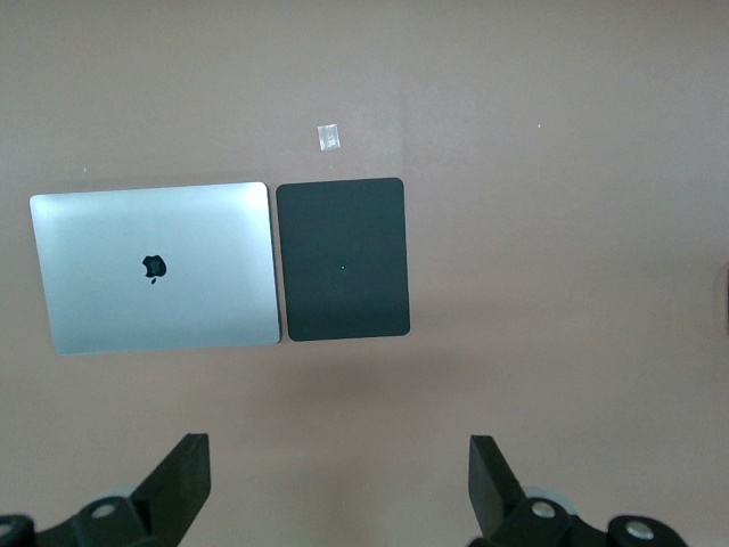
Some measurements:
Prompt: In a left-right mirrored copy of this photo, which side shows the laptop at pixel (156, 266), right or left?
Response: Right.

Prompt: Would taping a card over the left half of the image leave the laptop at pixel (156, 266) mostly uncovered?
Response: No.

